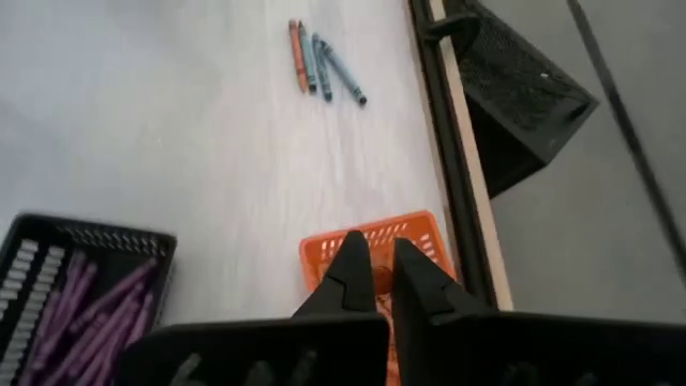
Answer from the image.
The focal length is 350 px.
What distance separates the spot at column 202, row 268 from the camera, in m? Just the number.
0.306
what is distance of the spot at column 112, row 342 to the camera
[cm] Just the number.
27.1
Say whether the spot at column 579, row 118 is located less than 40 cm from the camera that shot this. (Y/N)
N
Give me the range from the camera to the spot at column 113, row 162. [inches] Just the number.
12.7
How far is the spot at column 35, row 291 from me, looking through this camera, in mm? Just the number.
260
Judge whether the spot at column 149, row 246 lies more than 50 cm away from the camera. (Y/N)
N
